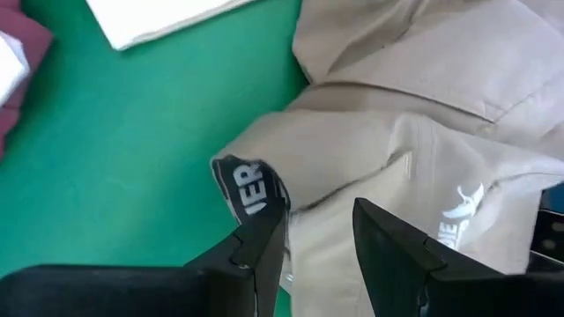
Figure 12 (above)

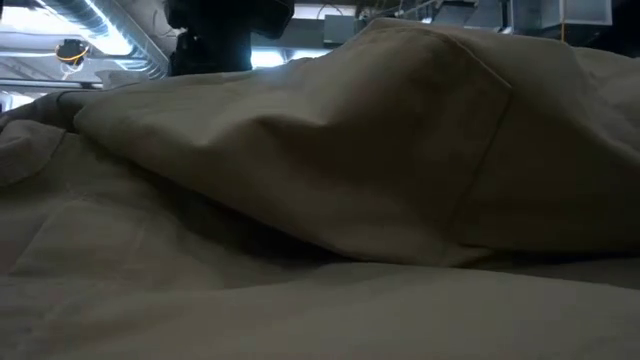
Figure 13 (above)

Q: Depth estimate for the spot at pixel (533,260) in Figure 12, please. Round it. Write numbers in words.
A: Twenty-six centimetres
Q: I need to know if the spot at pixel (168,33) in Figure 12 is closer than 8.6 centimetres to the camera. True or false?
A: False
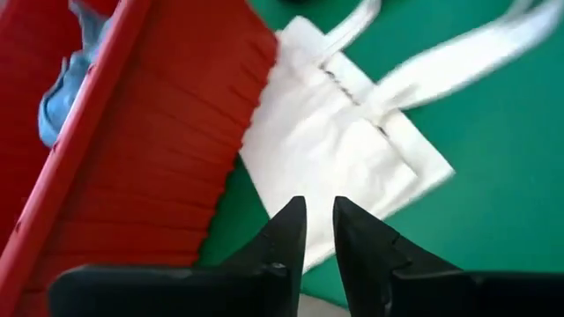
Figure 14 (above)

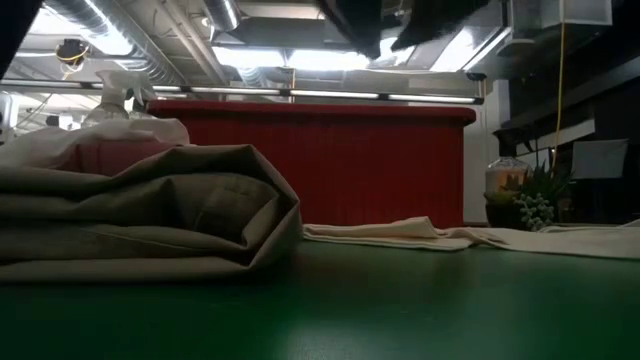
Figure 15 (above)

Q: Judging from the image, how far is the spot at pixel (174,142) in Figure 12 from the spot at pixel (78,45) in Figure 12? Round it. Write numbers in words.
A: Nine centimetres
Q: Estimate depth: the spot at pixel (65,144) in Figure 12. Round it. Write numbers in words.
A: Nineteen centimetres
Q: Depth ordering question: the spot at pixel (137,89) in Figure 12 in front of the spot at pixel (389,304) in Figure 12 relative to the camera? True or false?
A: False
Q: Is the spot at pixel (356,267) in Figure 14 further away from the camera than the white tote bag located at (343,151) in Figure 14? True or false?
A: False
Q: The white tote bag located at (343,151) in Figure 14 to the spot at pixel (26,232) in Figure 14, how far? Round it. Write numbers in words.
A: Twenty-nine centimetres
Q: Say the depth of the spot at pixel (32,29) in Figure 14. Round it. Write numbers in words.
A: Fifty-two centimetres
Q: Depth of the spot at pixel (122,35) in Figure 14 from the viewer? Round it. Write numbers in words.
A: Twenty-two centimetres
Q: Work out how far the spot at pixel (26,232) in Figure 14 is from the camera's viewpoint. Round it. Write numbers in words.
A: Twenty-one centimetres
